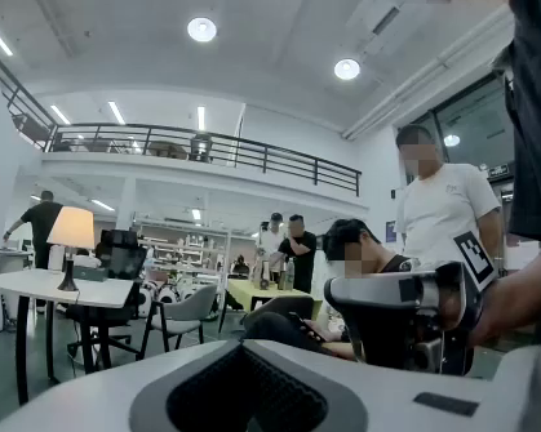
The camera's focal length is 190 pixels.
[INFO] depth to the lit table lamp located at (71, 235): 542 mm
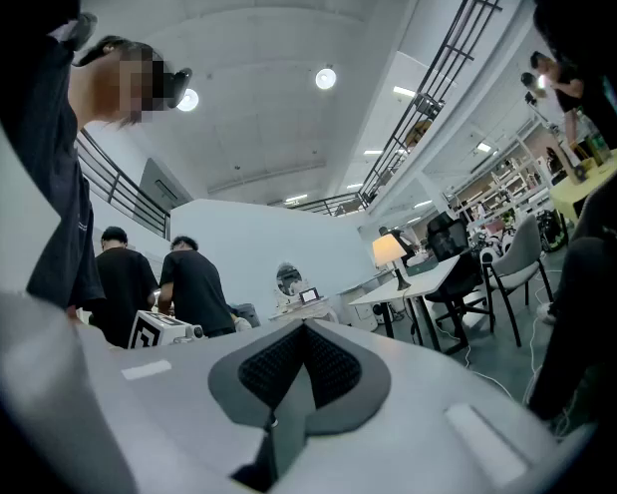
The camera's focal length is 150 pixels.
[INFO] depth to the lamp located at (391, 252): 862 mm
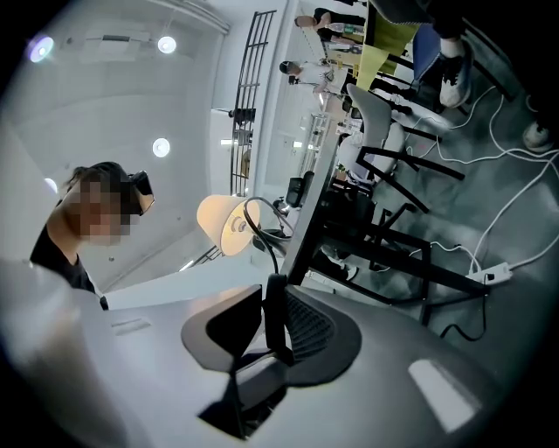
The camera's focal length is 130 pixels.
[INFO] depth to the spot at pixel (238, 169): 4075 mm
